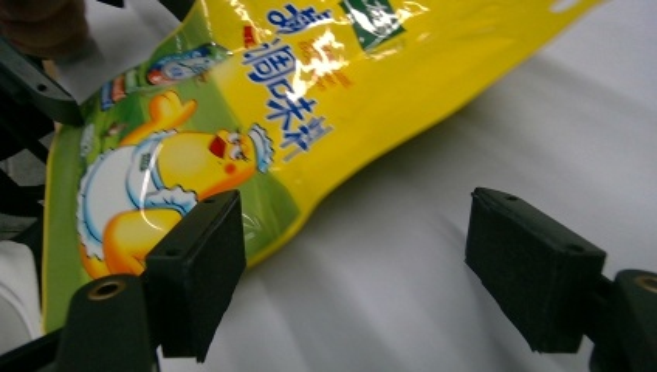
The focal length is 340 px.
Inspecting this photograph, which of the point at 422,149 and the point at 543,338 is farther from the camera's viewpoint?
the point at 422,149

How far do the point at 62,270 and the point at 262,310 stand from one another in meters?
0.072

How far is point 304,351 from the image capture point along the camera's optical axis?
0.337 ft

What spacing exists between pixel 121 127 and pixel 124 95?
0.020 m

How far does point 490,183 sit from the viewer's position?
117 mm

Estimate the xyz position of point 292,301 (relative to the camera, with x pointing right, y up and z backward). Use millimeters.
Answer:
(-12, -38, -112)

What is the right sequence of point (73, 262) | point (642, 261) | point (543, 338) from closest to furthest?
point (543, 338)
point (642, 261)
point (73, 262)

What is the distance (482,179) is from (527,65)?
0.199 ft

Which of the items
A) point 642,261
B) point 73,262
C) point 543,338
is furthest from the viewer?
point 73,262

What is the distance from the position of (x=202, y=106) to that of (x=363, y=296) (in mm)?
90

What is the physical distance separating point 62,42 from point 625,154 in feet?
0.924

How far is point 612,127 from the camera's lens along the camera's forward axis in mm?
118

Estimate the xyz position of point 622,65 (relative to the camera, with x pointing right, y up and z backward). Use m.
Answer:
(0.115, 0.047, -0.131)

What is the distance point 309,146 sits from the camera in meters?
0.123

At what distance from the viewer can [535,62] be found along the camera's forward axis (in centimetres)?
14.1

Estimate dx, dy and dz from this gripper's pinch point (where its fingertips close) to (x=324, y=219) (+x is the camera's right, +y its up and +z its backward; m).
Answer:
(-0.010, -0.006, -0.012)

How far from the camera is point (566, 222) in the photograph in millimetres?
105

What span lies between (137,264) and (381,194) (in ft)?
0.280

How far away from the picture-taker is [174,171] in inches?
4.65

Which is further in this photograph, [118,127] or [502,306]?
[118,127]

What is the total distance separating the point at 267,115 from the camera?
0.127 metres

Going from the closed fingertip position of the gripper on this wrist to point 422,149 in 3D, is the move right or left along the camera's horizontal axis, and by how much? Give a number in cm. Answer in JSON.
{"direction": "right", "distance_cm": 2.8}

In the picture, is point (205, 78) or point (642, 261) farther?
point (205, 78)

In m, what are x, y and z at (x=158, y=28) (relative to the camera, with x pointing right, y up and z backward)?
(-0.117, 0.109, -0.232)

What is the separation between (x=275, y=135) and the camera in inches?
4.91

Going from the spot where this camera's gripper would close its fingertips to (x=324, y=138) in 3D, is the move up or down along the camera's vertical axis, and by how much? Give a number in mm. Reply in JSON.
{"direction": "up", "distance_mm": 24}

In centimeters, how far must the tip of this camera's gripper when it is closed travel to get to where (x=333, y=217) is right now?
1.4
